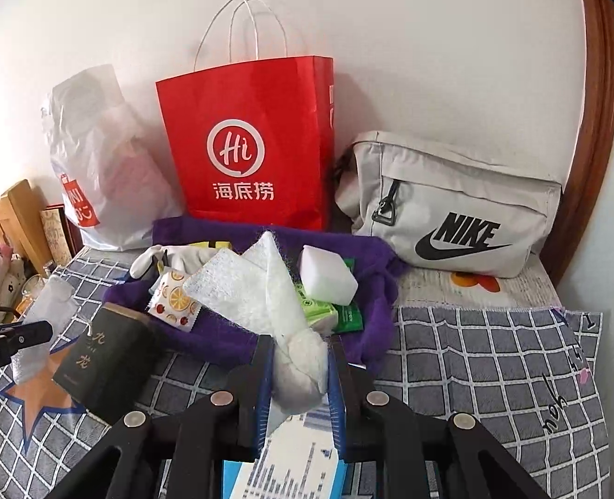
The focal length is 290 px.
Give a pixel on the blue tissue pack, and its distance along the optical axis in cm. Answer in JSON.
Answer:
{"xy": [285, 494], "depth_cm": 13.5}

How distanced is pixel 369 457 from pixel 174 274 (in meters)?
0.31

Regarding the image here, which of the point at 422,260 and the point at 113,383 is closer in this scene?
the point at 113,383

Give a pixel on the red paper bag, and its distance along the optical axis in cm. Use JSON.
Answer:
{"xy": [257, 150], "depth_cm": 35.7}

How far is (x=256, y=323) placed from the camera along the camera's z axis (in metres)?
0.13

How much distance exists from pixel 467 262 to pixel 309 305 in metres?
0.24

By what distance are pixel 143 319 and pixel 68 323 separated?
20.7 cm

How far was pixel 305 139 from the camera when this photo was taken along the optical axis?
0.34m

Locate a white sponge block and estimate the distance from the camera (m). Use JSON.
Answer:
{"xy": [327, 275], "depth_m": 0.290}

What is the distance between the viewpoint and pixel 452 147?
33.1 cm

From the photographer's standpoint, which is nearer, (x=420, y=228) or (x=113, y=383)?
(x=113, y=383)

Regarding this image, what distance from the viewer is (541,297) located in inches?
13.11

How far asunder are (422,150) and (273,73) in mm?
204

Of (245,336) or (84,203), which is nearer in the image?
(245,336)

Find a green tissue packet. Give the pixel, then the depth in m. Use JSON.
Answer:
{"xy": [322, 315], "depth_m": 0.282}

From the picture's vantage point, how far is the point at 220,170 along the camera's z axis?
0.39 m

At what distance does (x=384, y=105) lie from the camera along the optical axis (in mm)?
403

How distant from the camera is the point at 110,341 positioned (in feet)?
0.74

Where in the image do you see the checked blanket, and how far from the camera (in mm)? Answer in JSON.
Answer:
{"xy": [480, 364], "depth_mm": 263}

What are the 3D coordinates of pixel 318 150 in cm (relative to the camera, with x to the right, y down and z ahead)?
(1.5, -12.6, 34.8)

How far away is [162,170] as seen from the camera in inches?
19.35

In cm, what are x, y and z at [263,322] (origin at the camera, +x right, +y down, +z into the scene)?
(-2.0, 3.3, 12.7)

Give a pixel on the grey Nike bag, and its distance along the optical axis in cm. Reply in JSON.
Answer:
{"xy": [456, 215], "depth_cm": 33.3}
